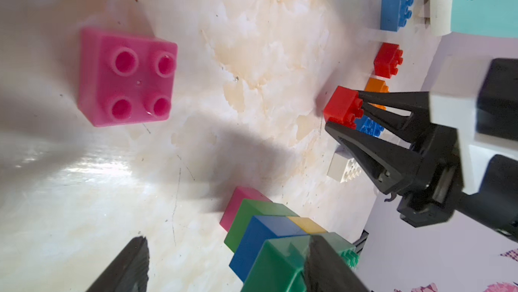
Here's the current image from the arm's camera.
Prompt: If the camera's view of one object were obstructed by the other after lining them up, which would be doing the obstructing, the red two-by-two brick near 342,111 or the small square pink plastic brick near 127,65?
Response: The small square pink plastic brick

Prompt: If a bug swapped left and right in a detector, which object would it wrongly call the right one, the small square pink plastic brick near 127,65 or the red two-by-two brick near 342,111?
Response: The small square pink plastic brick

Prompt: If a card slides sideways across the lens and the red two-by-two brick near 342,111 is still visible after the small square pink plastic brick near 127,65 is hidden, which side did the card come from, left or right?
Response: Left

Prompt: If a depth cutoff kept only the closer of the red two-by-two brick near 342,111 and the small square pink plastic brick near 127,65, would the red two-by-two brick near 342,111 be kept?
Response: No

